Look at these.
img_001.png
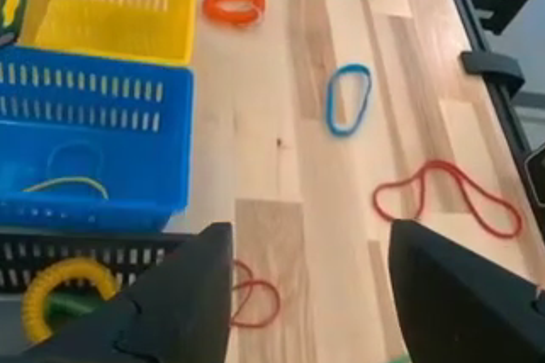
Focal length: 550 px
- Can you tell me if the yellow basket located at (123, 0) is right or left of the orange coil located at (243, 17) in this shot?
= left
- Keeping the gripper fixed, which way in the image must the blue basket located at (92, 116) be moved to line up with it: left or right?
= right
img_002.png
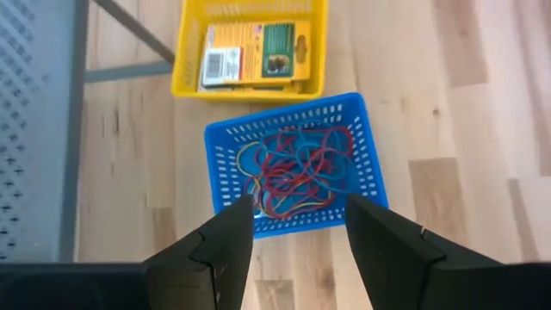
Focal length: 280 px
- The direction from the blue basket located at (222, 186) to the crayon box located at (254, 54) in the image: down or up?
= up
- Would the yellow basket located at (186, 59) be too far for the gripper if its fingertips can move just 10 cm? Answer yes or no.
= Yes
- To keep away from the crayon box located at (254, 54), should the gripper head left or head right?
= right
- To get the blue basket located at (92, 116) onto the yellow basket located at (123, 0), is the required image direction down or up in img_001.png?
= up
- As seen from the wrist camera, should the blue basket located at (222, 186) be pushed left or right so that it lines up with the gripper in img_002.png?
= right
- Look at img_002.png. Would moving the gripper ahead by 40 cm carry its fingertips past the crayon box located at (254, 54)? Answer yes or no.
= Yes
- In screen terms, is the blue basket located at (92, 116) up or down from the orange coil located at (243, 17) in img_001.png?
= down
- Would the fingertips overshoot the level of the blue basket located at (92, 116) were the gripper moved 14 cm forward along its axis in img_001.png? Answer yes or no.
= No
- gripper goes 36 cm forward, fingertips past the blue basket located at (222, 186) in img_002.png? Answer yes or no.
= Yes
